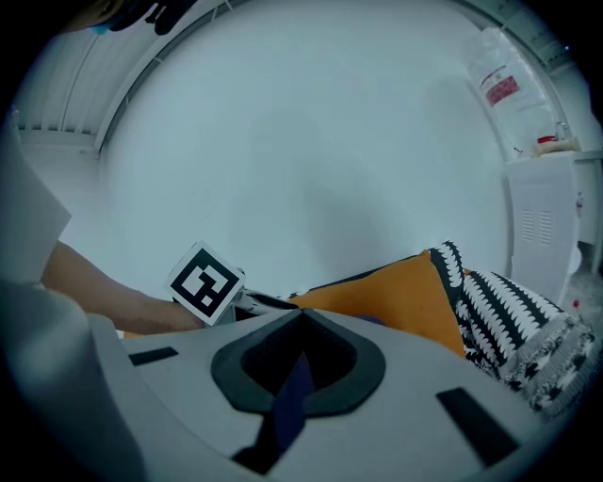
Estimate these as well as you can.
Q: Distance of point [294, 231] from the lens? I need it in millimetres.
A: Roughly 458 millimetres.
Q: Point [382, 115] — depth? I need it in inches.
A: Roughly 13.3 inches.
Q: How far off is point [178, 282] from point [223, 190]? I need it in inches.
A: Roughly 18.2 inches.
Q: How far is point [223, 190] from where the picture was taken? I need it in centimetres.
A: Roughly 48.0 centimetres.
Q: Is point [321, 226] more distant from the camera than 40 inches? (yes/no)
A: No.
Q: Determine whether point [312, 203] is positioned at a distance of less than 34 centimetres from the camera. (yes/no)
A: No.
